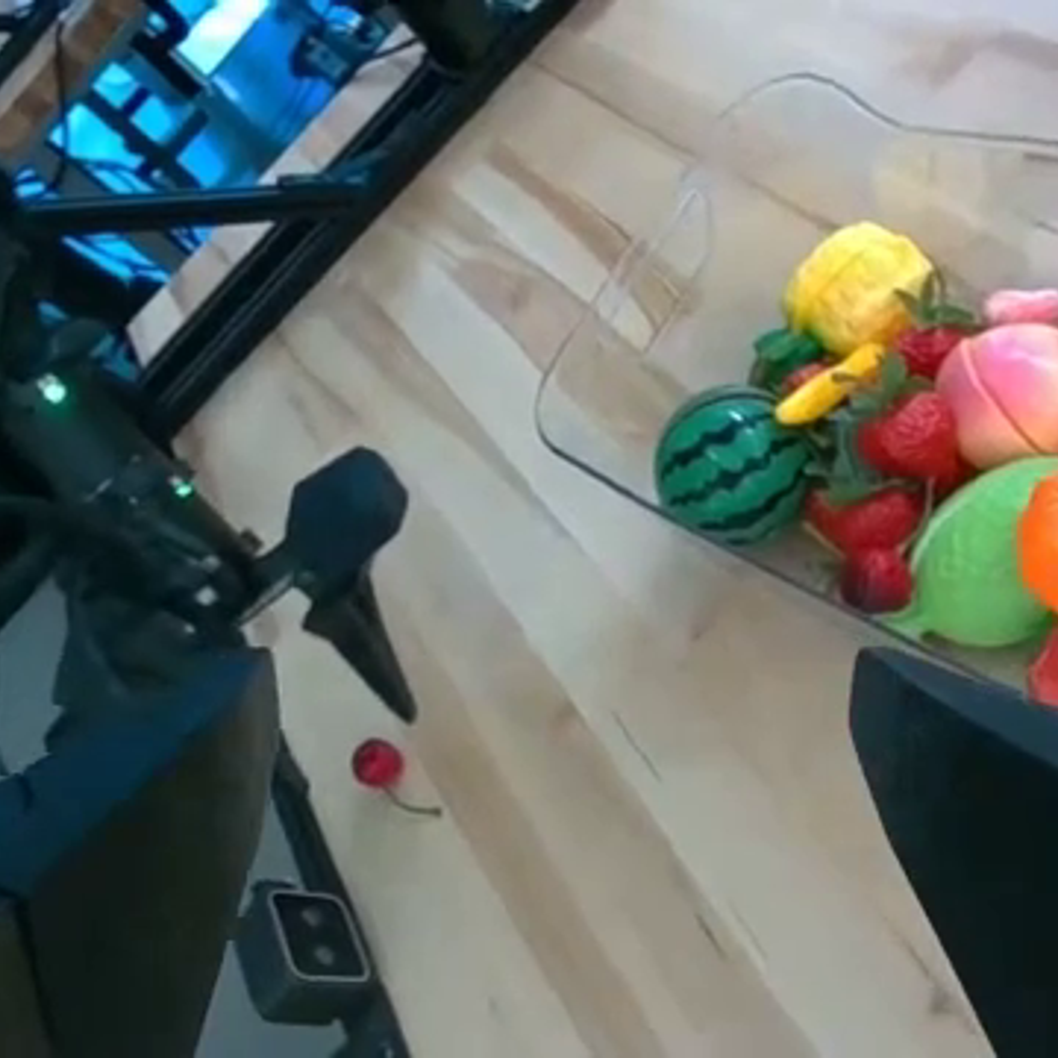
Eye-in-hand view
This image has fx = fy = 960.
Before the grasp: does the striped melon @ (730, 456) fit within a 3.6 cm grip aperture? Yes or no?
No.
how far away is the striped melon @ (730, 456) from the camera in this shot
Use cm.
35.7 cm, roughly.
